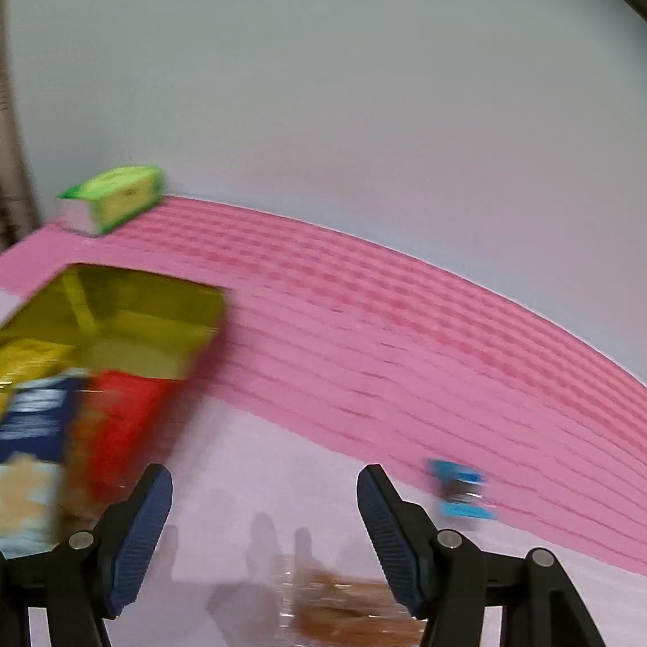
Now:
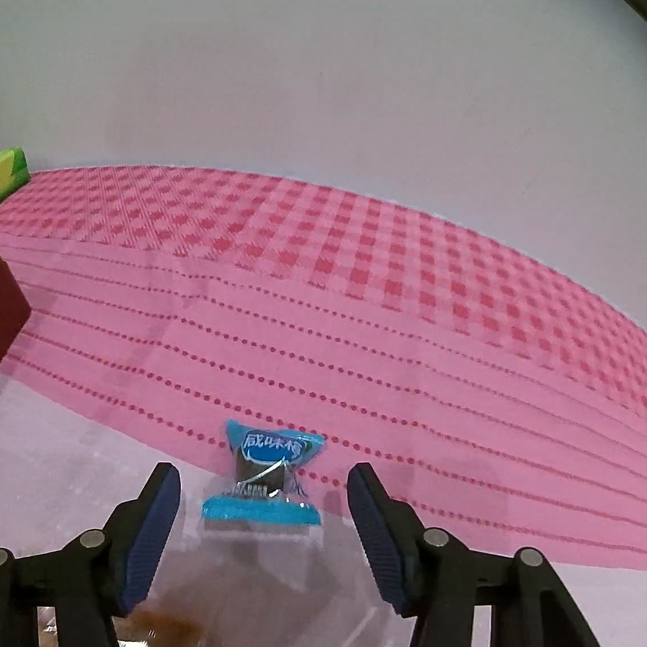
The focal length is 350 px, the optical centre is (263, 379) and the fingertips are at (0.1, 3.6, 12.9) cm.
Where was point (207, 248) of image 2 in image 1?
[384, 319]
